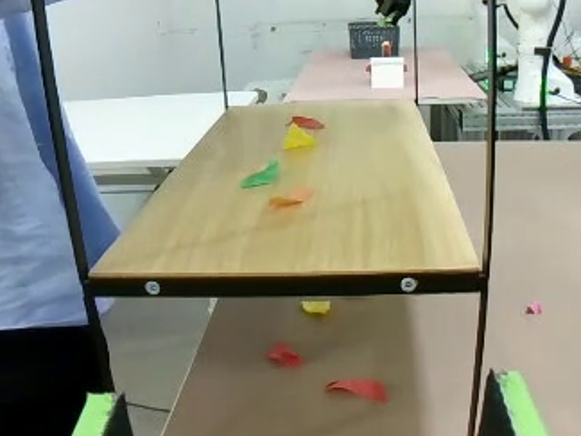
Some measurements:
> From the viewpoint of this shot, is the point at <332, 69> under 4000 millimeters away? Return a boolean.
true
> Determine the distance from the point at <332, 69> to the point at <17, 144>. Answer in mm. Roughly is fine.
Somewhere around 1874 millimeters.
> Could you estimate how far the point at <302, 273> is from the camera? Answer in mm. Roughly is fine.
Its depth is about 312 millimeters.
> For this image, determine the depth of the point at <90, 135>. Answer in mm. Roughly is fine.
It's roughly 1281 millimeters from the lens.
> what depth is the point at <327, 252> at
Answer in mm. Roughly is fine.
About 329 millimeters.
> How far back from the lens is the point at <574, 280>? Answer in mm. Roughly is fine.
Somewhere near 603 millimeters.
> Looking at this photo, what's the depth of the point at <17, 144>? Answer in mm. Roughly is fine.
Estimated at 496 millimeters.
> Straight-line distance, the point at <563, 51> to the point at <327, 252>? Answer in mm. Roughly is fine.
The distance is about 2410 millimeters.
